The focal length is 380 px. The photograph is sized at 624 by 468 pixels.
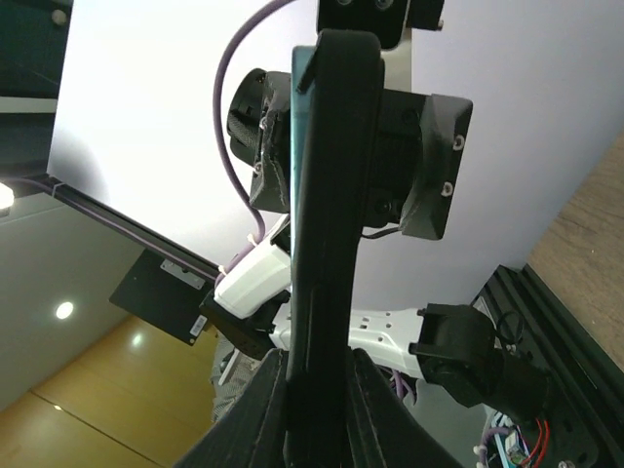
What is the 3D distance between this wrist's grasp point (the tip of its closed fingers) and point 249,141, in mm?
227

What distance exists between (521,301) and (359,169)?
582 mm

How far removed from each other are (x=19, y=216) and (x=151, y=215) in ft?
7.275

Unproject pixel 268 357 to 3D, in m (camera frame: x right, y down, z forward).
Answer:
(-0.009, 0.028, 0.086)

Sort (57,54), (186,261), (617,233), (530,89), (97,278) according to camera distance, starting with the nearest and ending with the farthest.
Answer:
(617,233), (530,89), (186,261), (57,54), (97,278)

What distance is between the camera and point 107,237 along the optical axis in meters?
3.270

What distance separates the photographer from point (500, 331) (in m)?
0.558

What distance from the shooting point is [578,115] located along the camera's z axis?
0.587 meters

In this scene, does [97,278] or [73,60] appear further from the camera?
[97,278]

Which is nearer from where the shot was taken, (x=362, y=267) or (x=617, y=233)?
(x=617, y=233)

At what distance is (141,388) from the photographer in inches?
140.90

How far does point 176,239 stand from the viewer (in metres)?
0.821

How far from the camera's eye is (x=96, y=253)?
3.230 meters

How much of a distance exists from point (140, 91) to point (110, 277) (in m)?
3.293

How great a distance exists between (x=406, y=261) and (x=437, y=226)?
22.66 inches

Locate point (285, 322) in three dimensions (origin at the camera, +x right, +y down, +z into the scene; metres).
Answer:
(-0.032, 0.113, 0.489)

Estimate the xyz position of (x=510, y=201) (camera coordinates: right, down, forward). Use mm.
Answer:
(343, -56, 646)

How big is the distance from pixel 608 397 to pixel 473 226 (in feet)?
1.211

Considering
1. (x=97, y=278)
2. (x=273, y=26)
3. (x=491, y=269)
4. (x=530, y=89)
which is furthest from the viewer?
(x=97, y=278)

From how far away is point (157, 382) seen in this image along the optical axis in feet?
11.923

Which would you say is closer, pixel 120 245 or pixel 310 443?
pixel 310 443

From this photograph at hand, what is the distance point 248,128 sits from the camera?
28.0cm

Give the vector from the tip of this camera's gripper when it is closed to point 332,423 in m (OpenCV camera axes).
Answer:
(0.003, 0.005, -0.017)

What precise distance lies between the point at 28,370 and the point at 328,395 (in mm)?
4081

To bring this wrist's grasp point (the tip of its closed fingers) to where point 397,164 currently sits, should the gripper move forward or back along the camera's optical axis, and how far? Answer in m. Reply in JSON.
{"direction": "forward", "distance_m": 0.105}

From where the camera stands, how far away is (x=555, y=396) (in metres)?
0.387

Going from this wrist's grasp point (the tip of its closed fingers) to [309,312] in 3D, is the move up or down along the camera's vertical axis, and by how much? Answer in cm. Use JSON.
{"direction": "up", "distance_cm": 1.9}
